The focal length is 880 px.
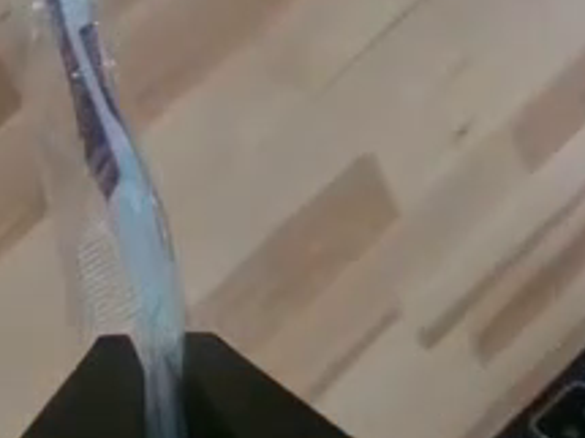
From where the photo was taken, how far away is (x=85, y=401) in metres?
0.083

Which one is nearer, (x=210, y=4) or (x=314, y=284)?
(x=210, y=4)

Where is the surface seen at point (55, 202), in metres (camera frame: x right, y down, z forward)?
(-0.097, -0.007, 0.354)

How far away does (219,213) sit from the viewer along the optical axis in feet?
1.331

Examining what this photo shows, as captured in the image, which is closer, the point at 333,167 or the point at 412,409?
the point at 333,167

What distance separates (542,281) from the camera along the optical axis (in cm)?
55.6

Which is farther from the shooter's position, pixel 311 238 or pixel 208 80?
pixel 311 238

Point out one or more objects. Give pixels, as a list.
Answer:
- toothbrush (91, 126)

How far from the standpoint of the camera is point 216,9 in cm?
37.0

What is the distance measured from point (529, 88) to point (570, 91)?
31 millimetres

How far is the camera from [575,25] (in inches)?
19.66

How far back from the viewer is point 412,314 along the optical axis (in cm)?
50.3

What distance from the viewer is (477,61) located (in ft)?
1.531

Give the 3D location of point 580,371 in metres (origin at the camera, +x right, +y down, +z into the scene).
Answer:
(0.175, 0.096, 0.609)

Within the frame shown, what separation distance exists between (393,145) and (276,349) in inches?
4.56

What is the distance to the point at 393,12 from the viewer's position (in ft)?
1.396

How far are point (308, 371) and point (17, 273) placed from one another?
0.582 ft

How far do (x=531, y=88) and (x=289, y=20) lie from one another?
0.160m
